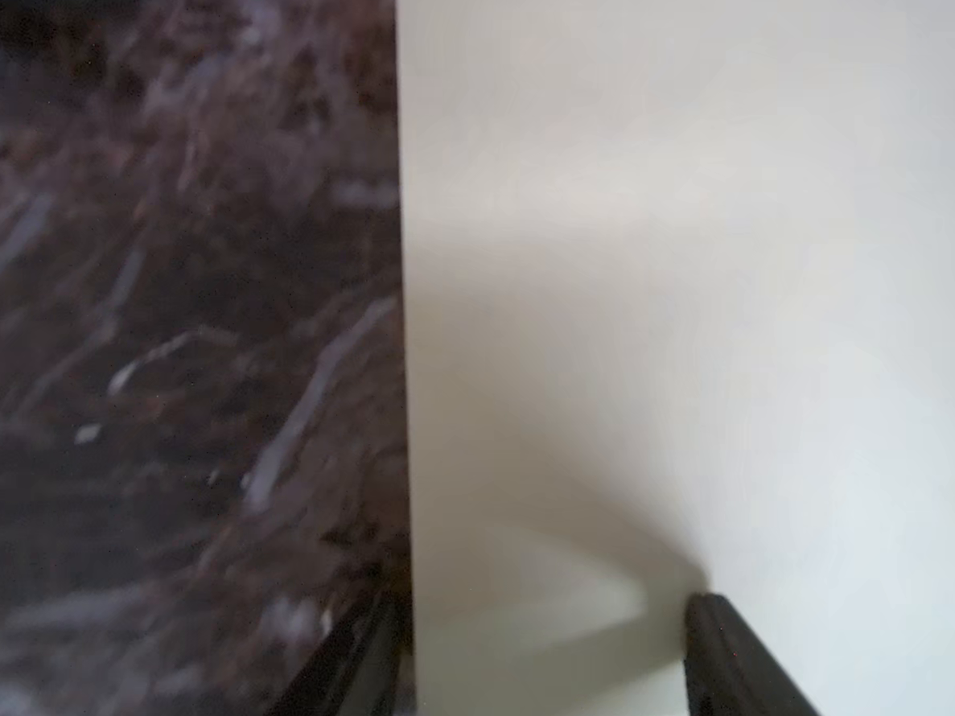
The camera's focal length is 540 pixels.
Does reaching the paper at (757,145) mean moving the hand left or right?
Right, I think.

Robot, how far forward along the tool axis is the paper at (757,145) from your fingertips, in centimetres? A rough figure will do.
4 centimeters in the pointing direction.

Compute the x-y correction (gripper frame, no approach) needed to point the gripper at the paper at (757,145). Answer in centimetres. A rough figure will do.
It's 4 centimeters to the right and 7 centimeters up.

